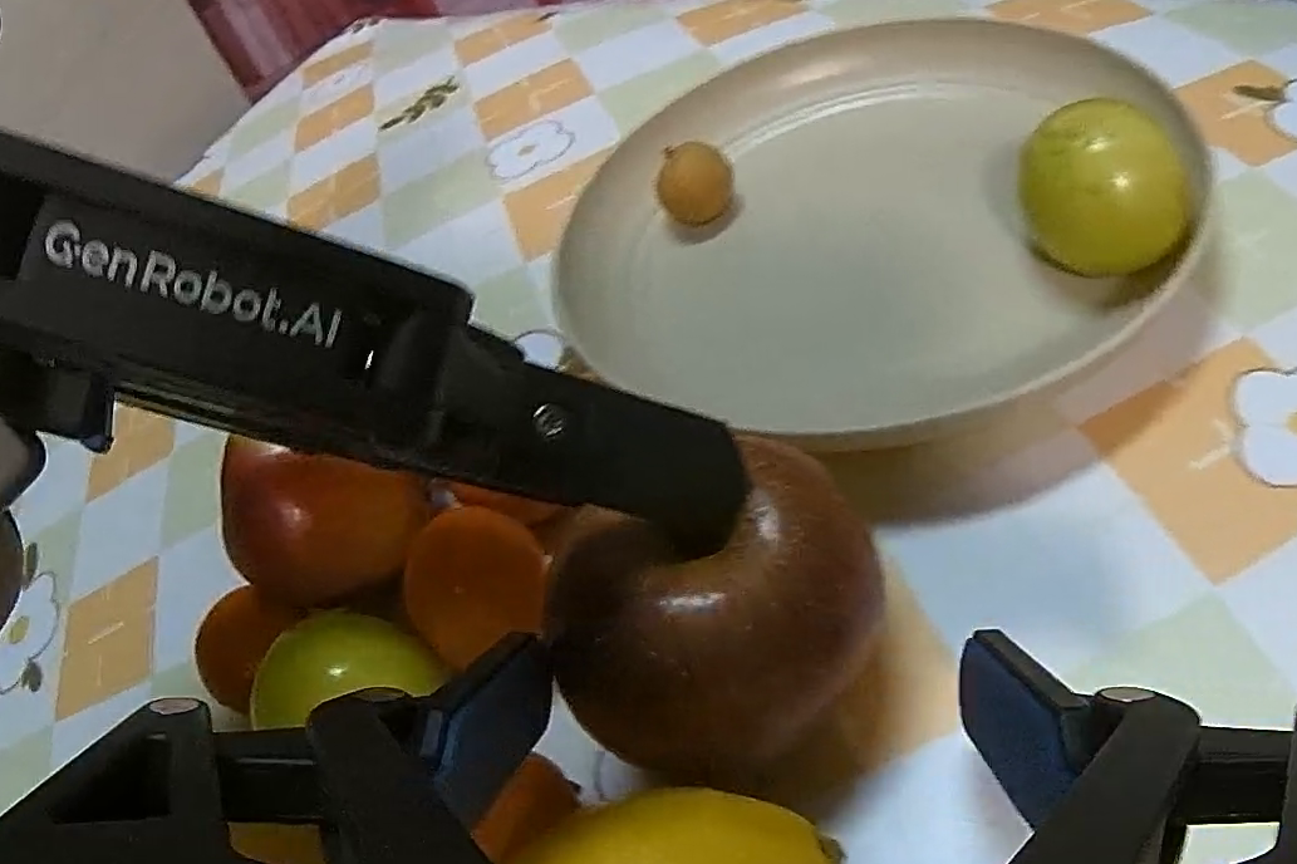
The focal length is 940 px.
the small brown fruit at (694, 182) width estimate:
2.5cm.
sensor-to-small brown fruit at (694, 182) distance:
29.5cm.
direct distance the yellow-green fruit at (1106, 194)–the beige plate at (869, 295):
7.5cm.
